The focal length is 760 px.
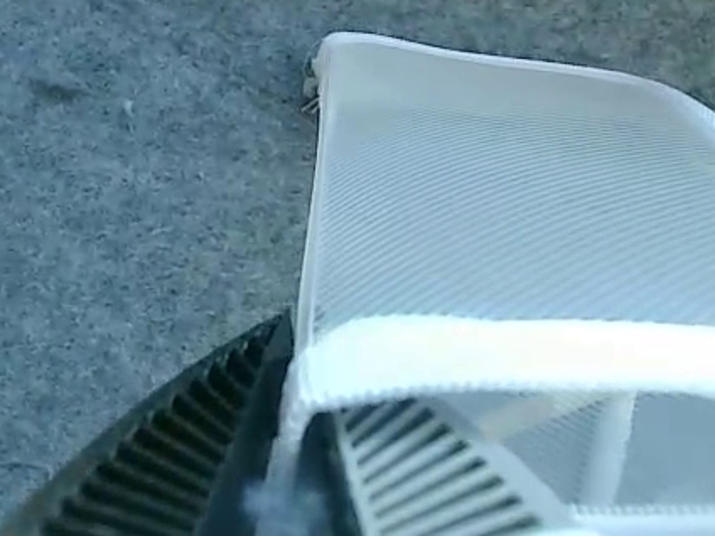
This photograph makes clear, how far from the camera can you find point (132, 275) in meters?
0.27

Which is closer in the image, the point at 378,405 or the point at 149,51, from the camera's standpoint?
the point at 378,405

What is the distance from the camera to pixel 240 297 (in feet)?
0.89

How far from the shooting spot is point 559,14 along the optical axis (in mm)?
305

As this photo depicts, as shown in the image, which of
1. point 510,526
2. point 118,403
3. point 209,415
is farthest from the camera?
point 118,403

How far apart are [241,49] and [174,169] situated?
54 mm

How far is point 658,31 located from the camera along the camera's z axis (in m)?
0.31

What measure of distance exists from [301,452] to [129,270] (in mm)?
173

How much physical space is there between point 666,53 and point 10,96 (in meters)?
0.25

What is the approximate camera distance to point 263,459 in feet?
0.36

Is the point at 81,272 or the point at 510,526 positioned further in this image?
the point at 81,272

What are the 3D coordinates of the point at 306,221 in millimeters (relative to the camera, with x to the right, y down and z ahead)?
(-19, -17, 278)

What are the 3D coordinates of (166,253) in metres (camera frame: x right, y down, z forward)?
(-0.068, -0.005, 0.269)

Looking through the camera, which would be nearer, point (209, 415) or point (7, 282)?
point (209, 415)

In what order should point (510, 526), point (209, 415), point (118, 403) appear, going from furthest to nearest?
point (118, 403)
point (209, 415)
point (510, 526)

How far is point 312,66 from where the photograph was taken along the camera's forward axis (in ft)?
0.94

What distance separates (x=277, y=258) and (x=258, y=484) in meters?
0.17

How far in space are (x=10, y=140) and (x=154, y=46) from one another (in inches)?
2.49

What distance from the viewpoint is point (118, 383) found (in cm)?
26.0

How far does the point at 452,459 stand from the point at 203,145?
8.00 inches

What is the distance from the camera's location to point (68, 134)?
0.27m

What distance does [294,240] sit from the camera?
0.908ft

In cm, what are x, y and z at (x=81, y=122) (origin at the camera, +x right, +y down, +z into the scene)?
(-10.1, -5.4, 27.3)
